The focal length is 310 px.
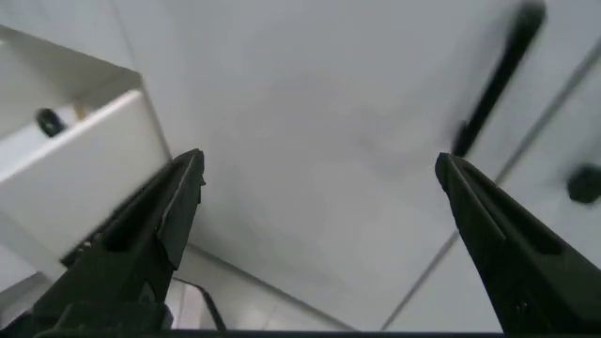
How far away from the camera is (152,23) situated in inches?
13.23

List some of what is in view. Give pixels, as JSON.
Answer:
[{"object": "open drawer", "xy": [84, 149]}, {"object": "black bar handle", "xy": [493, 80]}]

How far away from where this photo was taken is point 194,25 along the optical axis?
0.31 m

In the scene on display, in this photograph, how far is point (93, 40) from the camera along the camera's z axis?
0.41m

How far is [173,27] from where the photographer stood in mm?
326

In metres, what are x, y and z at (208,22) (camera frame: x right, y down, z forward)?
(-0.088, -0.144, 0.300)

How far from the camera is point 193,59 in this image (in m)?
0.34

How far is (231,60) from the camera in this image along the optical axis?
1.045 ft

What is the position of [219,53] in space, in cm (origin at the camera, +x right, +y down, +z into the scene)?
(-8.3, -12.0, 32.0)

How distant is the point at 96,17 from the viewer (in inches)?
14.59

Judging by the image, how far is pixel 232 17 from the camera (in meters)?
0.28
